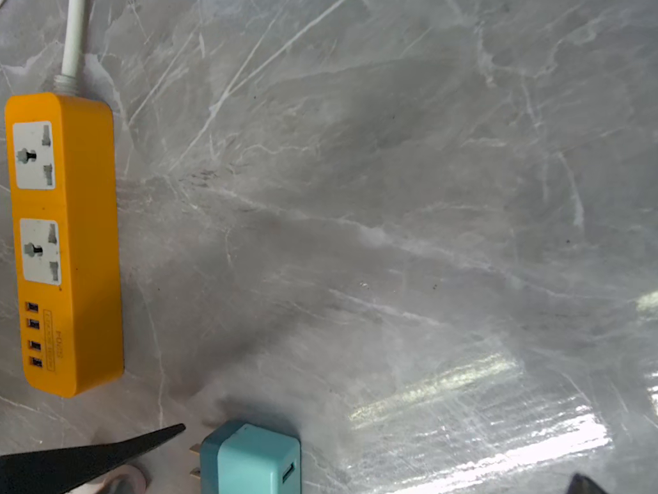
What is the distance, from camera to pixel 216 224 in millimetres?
233

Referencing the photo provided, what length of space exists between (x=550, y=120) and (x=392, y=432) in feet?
0.462

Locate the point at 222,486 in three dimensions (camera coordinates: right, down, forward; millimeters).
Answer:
(-53, 111, 215)

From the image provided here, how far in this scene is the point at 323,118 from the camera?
199mm

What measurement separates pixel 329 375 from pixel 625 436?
0.406ft

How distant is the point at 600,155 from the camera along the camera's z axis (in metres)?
0.150

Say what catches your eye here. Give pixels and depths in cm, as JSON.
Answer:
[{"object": "teal adapter", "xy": [254, 480], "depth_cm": 20.7}, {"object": "orange power strip", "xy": [66, 251], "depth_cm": 24.3}]

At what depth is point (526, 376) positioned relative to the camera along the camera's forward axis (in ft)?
0.550

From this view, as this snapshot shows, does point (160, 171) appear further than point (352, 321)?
Yes

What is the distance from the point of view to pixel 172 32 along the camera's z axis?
0.234 metres

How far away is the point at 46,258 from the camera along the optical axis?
0.826 ft

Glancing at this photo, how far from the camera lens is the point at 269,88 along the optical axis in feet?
0.689

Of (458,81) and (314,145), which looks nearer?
(458,81)

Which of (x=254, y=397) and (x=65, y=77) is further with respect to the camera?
(x=65, y=77)

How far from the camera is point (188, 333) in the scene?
25.0cm

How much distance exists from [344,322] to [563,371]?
0.094 m

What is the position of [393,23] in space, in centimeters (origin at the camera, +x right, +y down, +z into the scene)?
(2.7, -8.7, 18.0)

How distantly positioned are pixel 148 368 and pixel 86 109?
0.473ft
